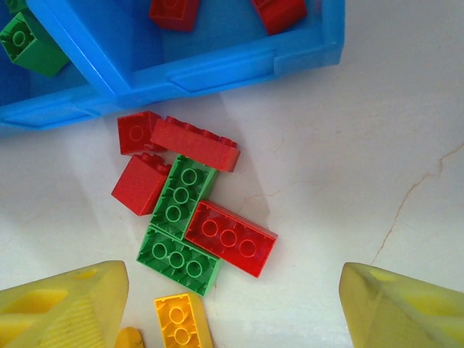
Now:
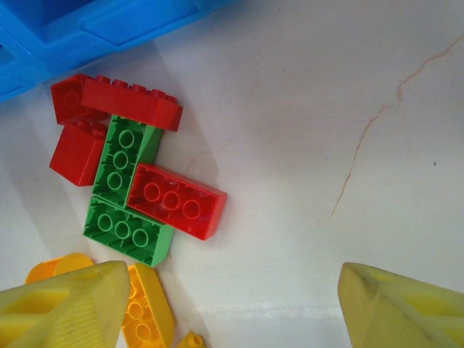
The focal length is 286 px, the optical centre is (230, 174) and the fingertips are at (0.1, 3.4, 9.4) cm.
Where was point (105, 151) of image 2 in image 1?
[166, 185]
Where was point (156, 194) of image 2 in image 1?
[214, 231]
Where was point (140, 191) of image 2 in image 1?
[198, 226]
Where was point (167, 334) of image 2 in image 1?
out of view
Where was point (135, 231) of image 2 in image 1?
[189, 262]
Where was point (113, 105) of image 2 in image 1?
[181, 145]
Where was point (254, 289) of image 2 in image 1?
[294, 323]
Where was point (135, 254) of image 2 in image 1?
[187, 283]
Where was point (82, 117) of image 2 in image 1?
[147, 151]
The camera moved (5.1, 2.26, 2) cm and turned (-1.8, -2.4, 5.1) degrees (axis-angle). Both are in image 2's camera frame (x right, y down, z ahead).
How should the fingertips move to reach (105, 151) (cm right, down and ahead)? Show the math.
Match in image 1: (166, 185)
Lens distortion: small
Without the rotation = (166, 185) rotated by (1.8, 2.4, -5.1) degrees = (179, 181)
Disparity in x = 179 - 105 = 74 px
Pixels from centre = 179 - 230 = -51 px
Depth = (focal length * move right - pixels from centre * move ahead) / disparity = (286 * 5.1 - (-51) * 2) / 74 = (1458.6 - (-102)) / 74 = 1560.6 / 74 = 21.1 cm
Right of the camera = (x - centre x) * depth / focal length = (105 - 230) * 21.1 / 286 = -9.2 cm
Down from the camera = (y - centre y) * depth / focal length = (151 - 174) * 21.1 / 286 = -1.7 cm
Offset = (right, down, depth) - fingertips = (-9.2, -1.7, 21.1) - (0.1, 3.4, 9.4) = (-9.3, -5.1, 11.7) cm
If I closed now, would that point be between the fingertips? no
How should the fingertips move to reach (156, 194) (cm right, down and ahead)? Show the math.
Match in image 1: (214, 231)
Lens distortion: small
Without the rotation = (214, 231) rotated by (1.8, 2.4, -5.1) degrees = (231, 222)
Disparity in x = 231 - 156 = 75 px
Pixels from centre = 231 - 230 = 1 px
Depth = (focal length * move right - pixels from centre * move ahead) / disparity = (286 * 5.1 - 1 * 2) / 75 = (1458.6 - 2) / 75 = 1456.6 / 75 = 19.4 cm
Right of the camera = (x - centre x) * depth / focal length = (156 - 230) * 19.4 / 286 = -5.0 cm
Down from the camera = (y - centre y) * depth / focal length = (194 - 174) * 19.4 / 286 = 1.4 cm
Offset = (right, down, depth) - fingertips = (-5.0, 1.4, 19.4) - (0.1, 3.4, 9.4) = (-5.1, -2.0, 10.0) cm
If I closed now, would that point be between the fingertips? no
